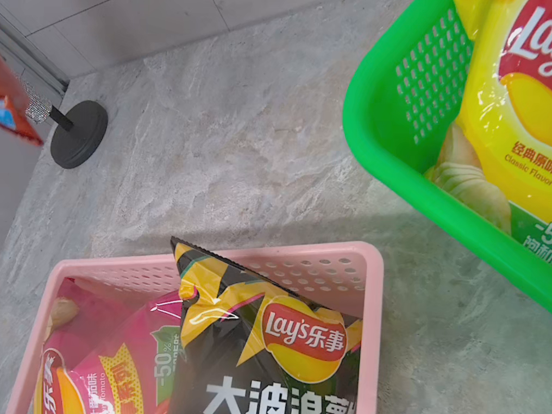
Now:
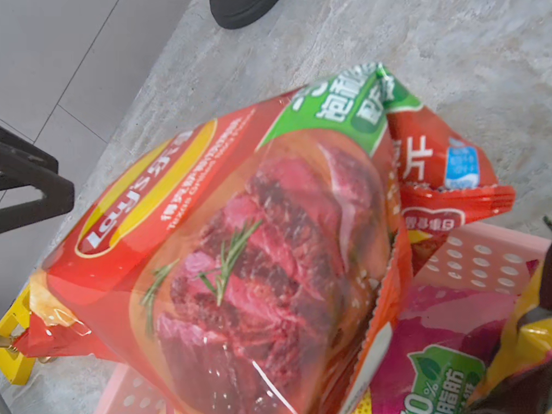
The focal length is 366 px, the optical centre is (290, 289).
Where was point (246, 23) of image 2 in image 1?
[81, 161]
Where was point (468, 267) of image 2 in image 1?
hidden
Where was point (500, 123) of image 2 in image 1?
[244, 185]
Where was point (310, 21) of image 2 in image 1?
[127, 149]
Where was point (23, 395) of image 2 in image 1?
out of view
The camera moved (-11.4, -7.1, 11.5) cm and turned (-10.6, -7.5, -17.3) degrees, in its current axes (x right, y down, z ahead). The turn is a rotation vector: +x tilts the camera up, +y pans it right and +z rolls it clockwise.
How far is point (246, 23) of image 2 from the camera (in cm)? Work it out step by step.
In image 1: (81, 161)
Lens distortion: small, but non-square pixels can throw off triangulation
Depth ≈ 46.0 cm
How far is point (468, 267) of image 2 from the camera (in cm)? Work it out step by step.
In image 1: hidden, so can't triangulate
Depth ≈ 20.6 cm
